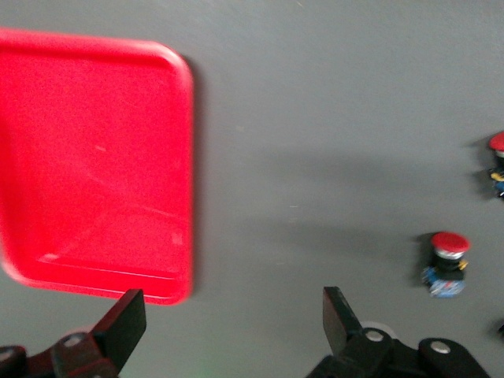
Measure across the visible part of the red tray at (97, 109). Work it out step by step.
Real size: about 33.1 cm
Edge pixels: (96, 38), (96, 294)
Size in pixels = 294 - 38 = 256 px
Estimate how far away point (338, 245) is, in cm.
39.8
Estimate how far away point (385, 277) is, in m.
0.409
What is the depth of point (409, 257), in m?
0.396
